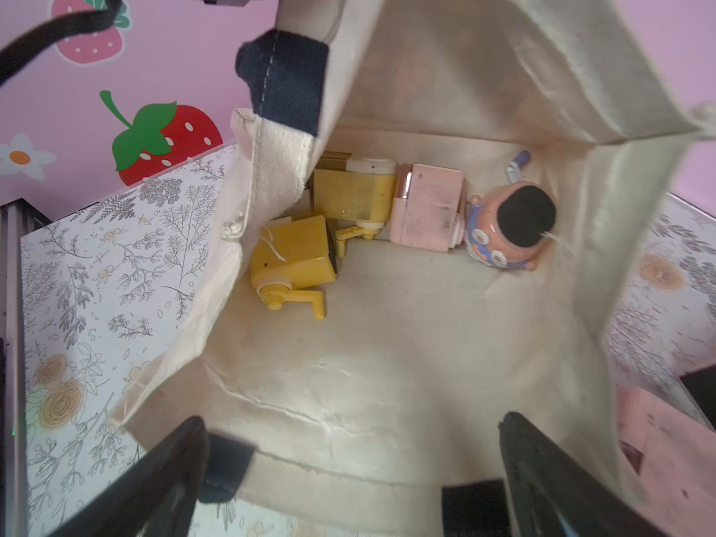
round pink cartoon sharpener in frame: yes
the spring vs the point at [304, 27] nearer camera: spring not found
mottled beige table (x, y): mottled beige table not found
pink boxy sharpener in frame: yes
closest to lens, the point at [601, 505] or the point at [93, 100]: the point at [601, 505]
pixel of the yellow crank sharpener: [294, 260]
